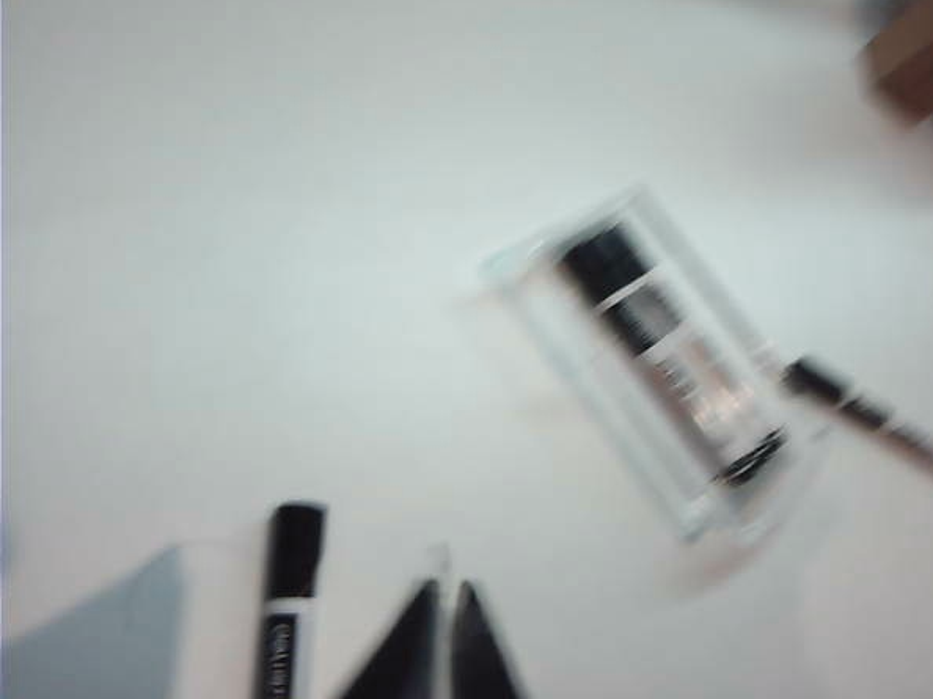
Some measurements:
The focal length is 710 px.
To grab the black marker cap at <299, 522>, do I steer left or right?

left

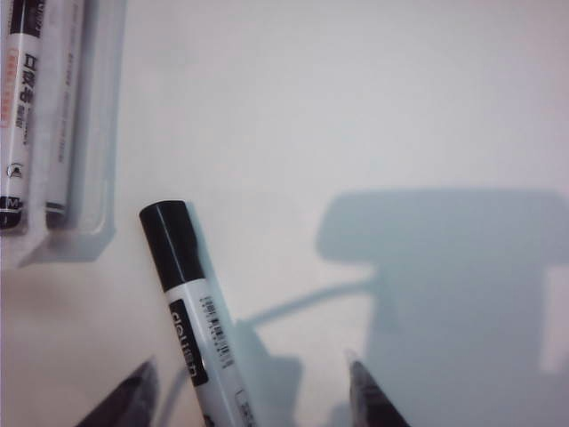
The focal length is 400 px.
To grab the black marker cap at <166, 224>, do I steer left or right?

left

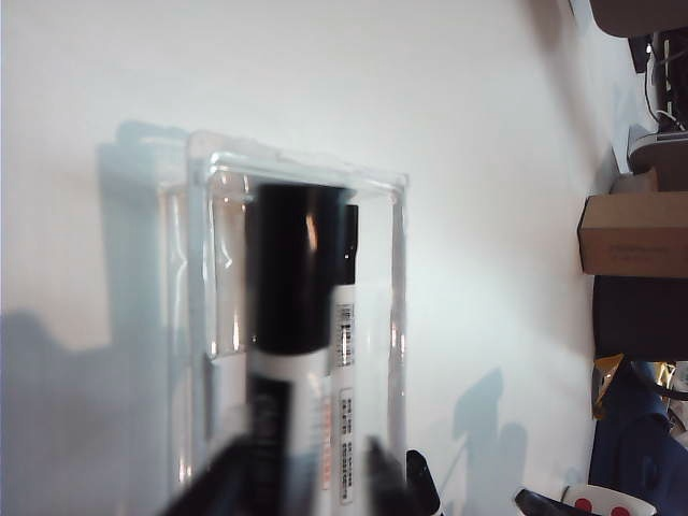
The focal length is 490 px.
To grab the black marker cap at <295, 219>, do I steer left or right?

left

